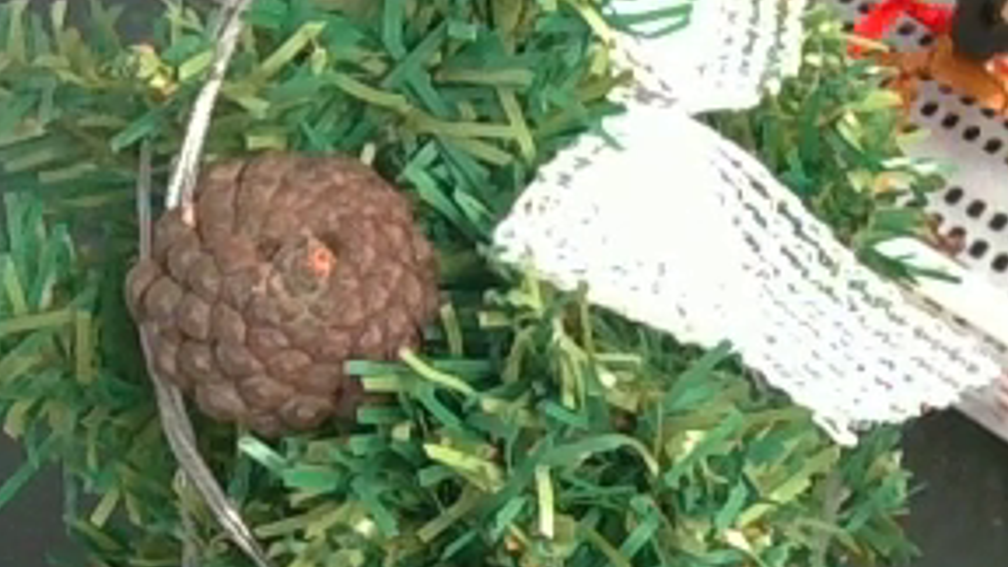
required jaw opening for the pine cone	4cm
